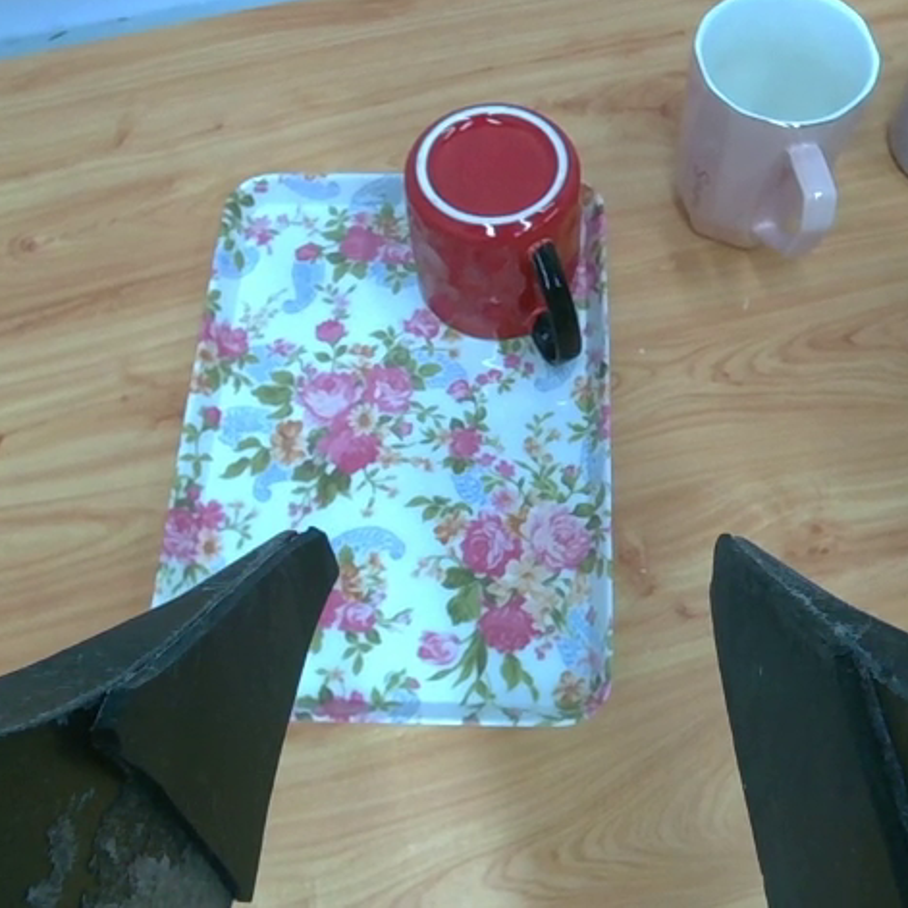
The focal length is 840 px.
How wide is the red mug from the gripper's point of view, in mm?
=> roughly 79 mm
What length does the red mug have, in mm?
=> roughly 113 mm
Let me check the distance from the red mug at [494, 174] to the floral tray at [386, 430]. Answer in mm.
=> roughly 137 mm
